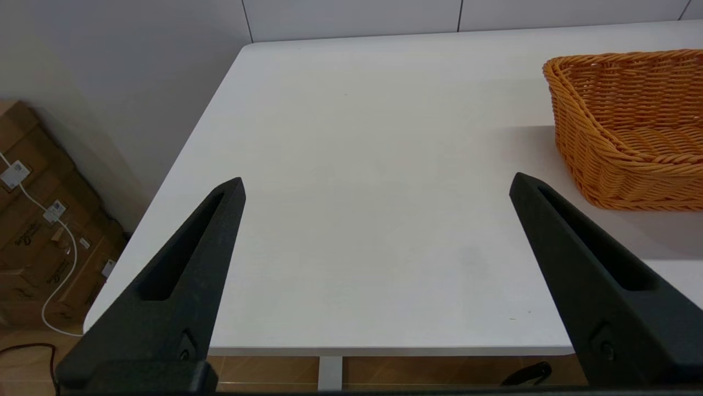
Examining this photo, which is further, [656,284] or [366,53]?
[366,53]

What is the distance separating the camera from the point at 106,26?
69.6cm

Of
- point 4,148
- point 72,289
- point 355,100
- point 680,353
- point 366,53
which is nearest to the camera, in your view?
point 680,353

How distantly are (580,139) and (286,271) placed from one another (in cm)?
31.0

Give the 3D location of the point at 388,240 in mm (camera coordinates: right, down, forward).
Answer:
(30, 37, 346)

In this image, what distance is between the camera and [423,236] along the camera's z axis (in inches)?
13.68

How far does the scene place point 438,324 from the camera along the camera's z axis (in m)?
0.285

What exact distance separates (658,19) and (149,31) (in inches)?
39.21

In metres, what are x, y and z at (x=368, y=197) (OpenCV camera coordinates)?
(0.012, -0.006, 0.388)

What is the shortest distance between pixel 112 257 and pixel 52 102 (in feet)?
1.877

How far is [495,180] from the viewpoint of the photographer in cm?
39.9

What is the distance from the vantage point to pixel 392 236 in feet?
1.145

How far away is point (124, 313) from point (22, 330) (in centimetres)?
139.8

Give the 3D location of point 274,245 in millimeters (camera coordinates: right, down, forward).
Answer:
(-80, 42, 346)

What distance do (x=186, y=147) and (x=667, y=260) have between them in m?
0.537

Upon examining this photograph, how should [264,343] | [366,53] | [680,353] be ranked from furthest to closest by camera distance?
[366,53] > [264,343] > [680,353]

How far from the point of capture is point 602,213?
359 millimetres

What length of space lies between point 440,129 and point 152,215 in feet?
1.183

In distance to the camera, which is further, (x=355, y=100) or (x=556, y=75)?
(x=355, y=100)

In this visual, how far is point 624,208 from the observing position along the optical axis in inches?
13.92

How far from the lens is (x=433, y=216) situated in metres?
0.365

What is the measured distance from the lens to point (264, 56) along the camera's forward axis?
2.110 ft

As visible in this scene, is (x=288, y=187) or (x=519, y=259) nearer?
(x=519, y=259)
